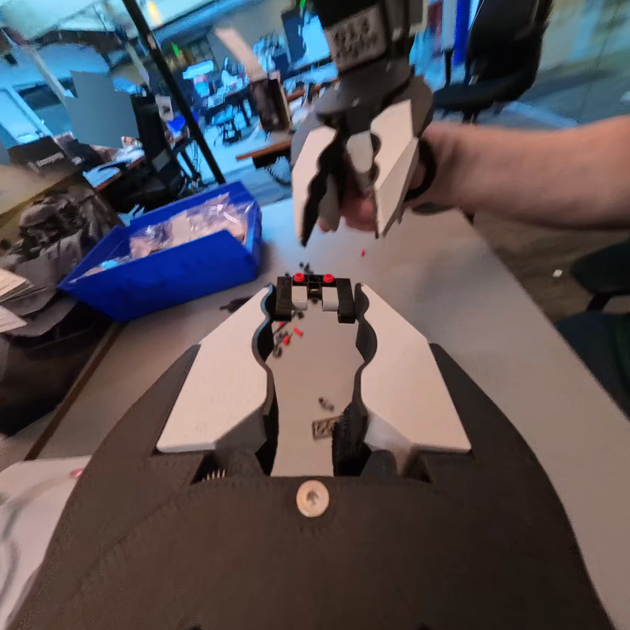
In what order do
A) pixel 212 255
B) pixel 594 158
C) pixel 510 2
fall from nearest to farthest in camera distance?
1. pixel 594 158
2. pixel 212 255
3. pixel 510 2

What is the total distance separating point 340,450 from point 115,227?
600 mm

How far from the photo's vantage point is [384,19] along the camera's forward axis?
0.577 feet

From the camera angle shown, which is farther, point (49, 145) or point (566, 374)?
point (49, 145)

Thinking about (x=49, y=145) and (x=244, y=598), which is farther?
(x=49, y=145)

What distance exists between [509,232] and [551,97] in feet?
6.947

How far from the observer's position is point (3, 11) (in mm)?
4096

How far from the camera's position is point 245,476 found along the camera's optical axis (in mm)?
55

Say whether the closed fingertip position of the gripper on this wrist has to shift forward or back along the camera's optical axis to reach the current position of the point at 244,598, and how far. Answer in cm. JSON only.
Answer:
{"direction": "back", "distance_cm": 11.3}

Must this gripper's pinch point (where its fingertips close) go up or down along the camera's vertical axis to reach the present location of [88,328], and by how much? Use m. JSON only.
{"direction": "down", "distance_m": 0.038}

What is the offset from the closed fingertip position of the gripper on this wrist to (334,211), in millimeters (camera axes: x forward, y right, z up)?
(62, 15, 68)

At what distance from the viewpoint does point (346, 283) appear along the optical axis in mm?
141

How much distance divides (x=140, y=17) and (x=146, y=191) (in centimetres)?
115.6

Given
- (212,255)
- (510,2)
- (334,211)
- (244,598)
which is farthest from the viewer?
(510,2)

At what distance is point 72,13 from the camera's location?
429.1 centimetres

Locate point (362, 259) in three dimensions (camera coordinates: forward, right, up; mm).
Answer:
(400, 72, 84)

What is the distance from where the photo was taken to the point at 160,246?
1.717ft

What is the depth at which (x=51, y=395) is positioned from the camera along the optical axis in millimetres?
361

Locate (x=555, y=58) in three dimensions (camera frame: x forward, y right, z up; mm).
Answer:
(2783, 2527, 2696)

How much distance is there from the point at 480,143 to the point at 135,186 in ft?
7.933

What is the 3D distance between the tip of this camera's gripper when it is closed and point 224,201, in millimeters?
447

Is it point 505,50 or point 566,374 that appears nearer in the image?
point 566,374

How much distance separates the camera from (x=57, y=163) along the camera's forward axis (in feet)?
1.495

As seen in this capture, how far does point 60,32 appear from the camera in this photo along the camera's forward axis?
4.532 m

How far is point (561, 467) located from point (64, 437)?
498 mm

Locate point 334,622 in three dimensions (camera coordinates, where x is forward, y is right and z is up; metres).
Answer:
(0.037, 0.003, -0.043)

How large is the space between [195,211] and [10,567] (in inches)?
20.26
